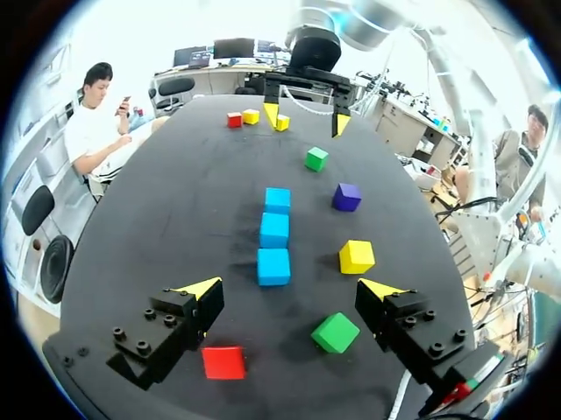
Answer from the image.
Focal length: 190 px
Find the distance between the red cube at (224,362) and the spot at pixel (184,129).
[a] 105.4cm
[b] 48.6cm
[b]
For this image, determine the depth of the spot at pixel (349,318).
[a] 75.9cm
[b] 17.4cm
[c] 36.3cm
[b]
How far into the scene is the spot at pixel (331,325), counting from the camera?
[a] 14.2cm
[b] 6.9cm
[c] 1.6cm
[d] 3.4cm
[a]
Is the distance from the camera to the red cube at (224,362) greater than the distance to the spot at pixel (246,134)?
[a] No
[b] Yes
[a]
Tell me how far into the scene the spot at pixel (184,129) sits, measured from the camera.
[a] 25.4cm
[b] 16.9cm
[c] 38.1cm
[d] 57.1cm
[c]
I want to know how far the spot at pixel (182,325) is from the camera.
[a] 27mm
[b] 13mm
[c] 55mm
[c]
